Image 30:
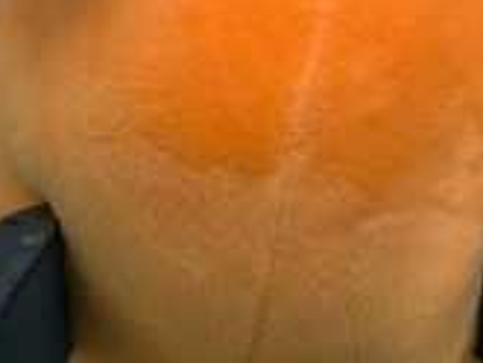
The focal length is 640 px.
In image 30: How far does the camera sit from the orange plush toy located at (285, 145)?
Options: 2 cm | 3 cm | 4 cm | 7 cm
7 cm
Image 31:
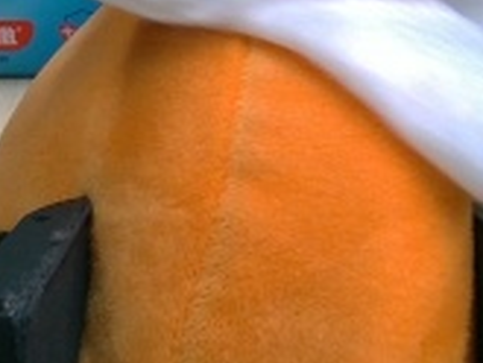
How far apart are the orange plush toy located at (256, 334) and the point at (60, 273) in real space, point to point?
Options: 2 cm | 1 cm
2 cm
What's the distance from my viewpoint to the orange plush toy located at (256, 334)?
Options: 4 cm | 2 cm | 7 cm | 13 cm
7 cm
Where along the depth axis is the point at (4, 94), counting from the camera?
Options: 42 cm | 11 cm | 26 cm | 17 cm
26 cm
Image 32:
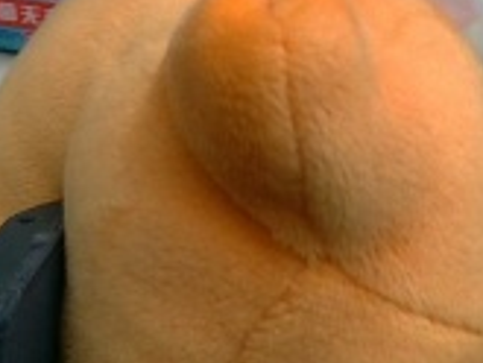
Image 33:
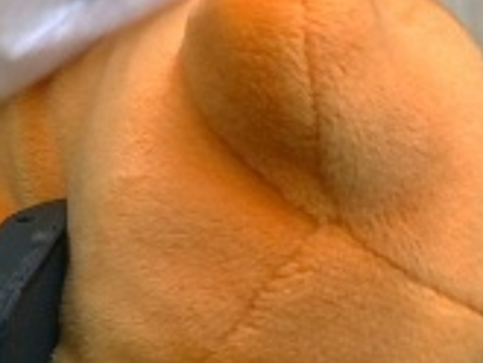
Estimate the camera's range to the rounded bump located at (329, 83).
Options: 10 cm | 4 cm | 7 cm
7 cm
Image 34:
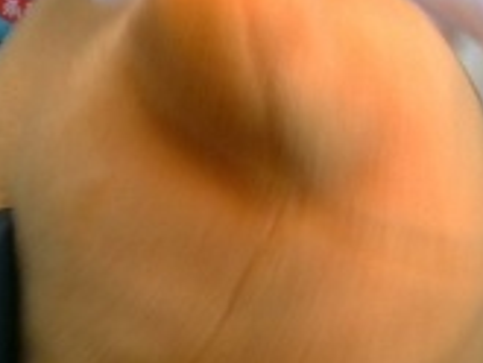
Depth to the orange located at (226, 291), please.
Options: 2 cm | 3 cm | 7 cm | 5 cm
7 cm
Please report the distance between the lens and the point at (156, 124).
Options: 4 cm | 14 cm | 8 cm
8 cm
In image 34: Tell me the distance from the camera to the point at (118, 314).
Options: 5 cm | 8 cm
8 cm
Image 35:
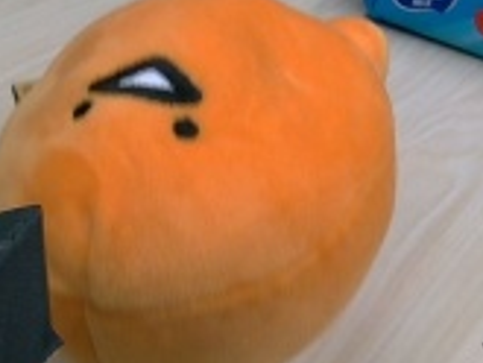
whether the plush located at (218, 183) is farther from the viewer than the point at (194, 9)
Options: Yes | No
No
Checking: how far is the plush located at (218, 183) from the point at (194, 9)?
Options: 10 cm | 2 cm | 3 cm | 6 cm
6 cm
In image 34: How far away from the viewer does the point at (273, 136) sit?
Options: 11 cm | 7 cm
7 cm
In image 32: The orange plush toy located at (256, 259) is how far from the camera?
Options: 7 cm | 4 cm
7 cm
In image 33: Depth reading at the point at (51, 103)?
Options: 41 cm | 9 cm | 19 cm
9 cm
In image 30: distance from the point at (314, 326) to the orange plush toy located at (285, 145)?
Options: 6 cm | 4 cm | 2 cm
2 cm
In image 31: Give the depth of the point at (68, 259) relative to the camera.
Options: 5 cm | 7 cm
7 cm
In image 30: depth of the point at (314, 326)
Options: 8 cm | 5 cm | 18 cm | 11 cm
8 cm
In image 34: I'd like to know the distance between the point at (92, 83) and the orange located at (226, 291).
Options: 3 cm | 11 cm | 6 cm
3 cm
